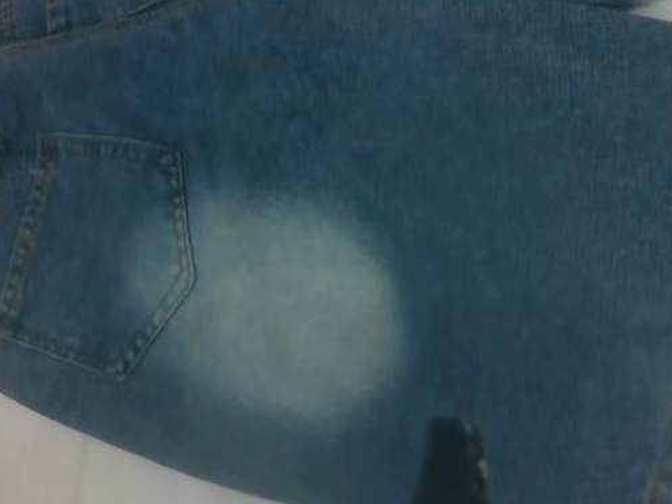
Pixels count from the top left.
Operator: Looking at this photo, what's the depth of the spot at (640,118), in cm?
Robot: Roughly 28.9 cm.
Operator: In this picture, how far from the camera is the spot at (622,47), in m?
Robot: Roughly 0.294 m.
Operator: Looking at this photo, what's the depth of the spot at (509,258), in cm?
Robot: Roughly 31.1 cm.
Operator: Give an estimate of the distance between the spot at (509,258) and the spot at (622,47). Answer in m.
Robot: Roughly 0.086 m.
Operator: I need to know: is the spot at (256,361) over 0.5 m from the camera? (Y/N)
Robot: N.
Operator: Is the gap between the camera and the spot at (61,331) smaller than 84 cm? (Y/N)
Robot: Y.
